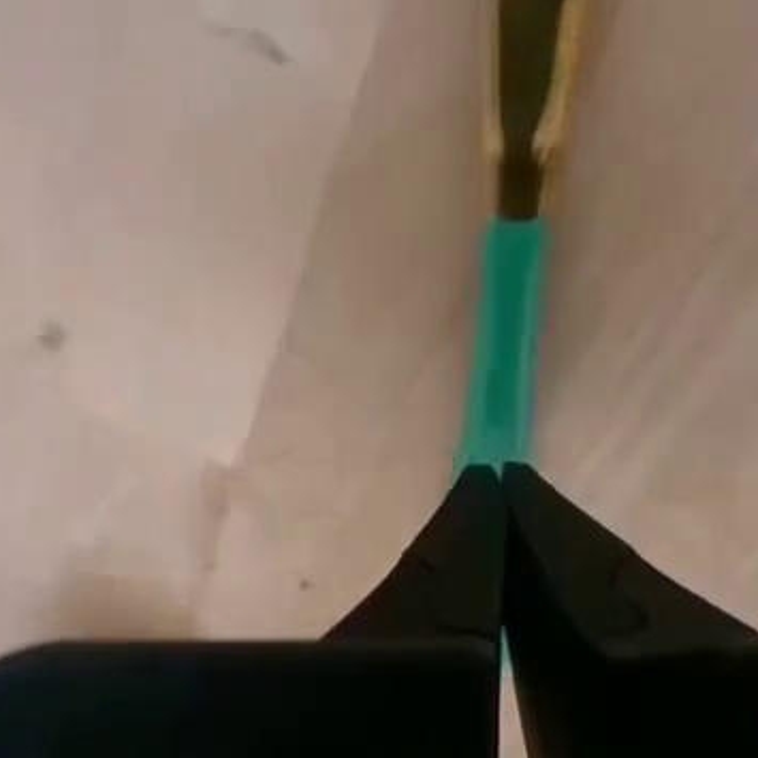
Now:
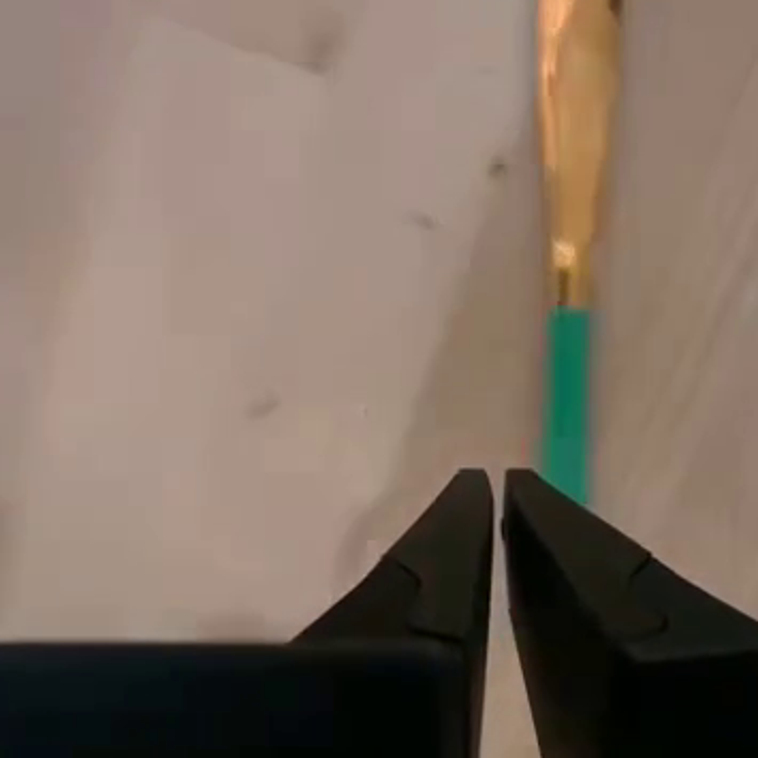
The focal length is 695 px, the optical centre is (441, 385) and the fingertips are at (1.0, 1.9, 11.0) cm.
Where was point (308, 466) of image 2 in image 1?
[134, 417]
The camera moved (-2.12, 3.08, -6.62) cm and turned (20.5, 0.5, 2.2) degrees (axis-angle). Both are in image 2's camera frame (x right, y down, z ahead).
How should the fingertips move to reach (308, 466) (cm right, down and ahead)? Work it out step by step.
Match in image 1: (134, 417)
Lens distortion: small
Corrected for the turn = (134, 417) rotated by (-20.5, -0.5, -2.2) degrees = (105, 696)
Shift in y = 696 - 466 = 230 px
Pixels from centre = 696 - 385 = 311 px
Depth = (focal length * move down - pixels from centre * move ahead) / shift = (695 * 3.08 - 311 * (-6.62)) / 230 = (2140.6 - (-2058.82)) / 230 = 4199.42 / 230 = 18.3 cm
Right of the camera = (x - centre x) * depth / focal length = (308 - 441) * 18.3 / 695 = -3.5 cm
Down from the camera = (y - centre y) * depth / focal length = (466 - 385) * 18.3 / 695 = 2.1 cm
Offset = (right, down, depth) - fingertips = (-3.5, 2.1, 18.3) - (1.0, 1.9, 11.0) = (-4.5, 0.2, 7.3) cm
Would the fingertips close on that exact spot? no
